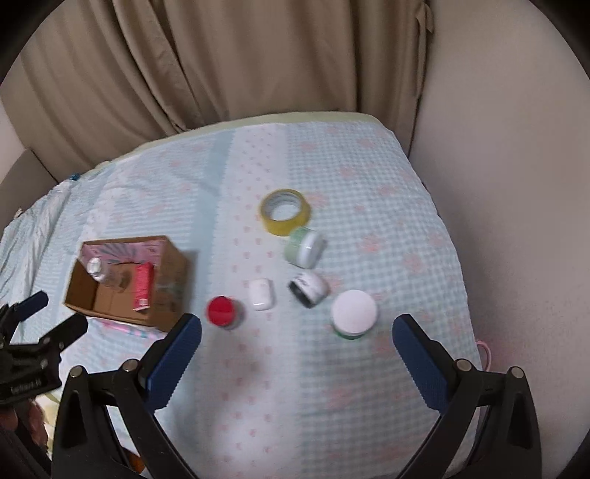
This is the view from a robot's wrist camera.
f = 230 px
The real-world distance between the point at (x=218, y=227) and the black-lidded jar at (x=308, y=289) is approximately 24 cm.
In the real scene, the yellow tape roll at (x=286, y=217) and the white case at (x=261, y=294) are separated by 16 cm, point to point.
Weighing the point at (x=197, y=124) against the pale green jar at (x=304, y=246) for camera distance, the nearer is the pale green jar at (x=304, y=246).
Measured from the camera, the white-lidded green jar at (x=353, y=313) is 29 cm away.
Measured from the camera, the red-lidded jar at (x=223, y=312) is 33 cm away.
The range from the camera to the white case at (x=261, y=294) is 36 cm.
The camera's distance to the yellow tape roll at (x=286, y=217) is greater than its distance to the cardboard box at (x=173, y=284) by 9 cm.
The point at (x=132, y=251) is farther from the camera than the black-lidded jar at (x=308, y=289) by 6 cm.
